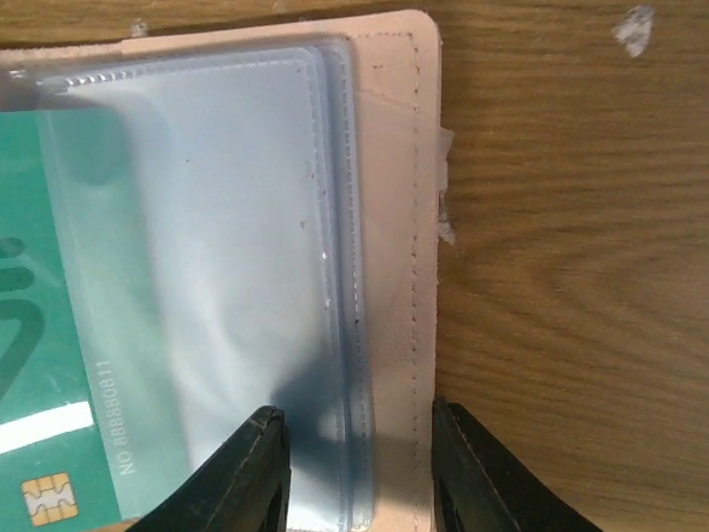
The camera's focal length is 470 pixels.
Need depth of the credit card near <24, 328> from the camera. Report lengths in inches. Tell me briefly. Looking through the camera, the credit card near <24, 328> is about 3.5in away.
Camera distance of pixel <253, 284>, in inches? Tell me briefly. The distance from the camera to pixel <253, 284> is 3.6in.
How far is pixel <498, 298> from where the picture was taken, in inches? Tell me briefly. Relative to the camera, pixel <498, 298> sits at a depth of 3.4in.
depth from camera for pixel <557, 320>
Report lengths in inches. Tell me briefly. Pixel <557, 320> has a depth from the camera of 3.4in.
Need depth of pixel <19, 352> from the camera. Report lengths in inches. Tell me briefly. The estimated depth of pixel <19, 352> from the camera is 3.5in.
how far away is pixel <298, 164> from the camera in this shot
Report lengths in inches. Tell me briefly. In camera coordinates, pixel <298, 164> has a depth of 3.3in.
